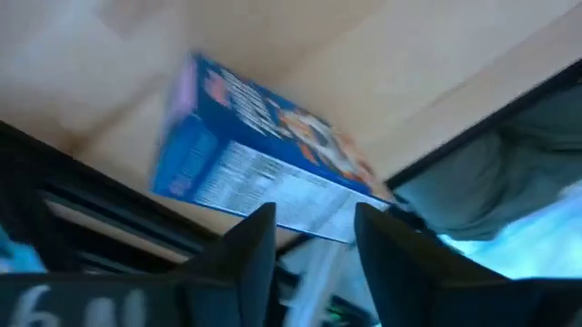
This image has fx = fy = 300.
Estimate the camera's range to the box at [264, 155]. (Unit: centimeters) Roughly is fine.
=> 12 cm.
lateral/vertical alignment correction for the box at [264, 155]
(Unit: centimeters) Roughly is fine.
=> Left 2 cm, then up 2 cm.
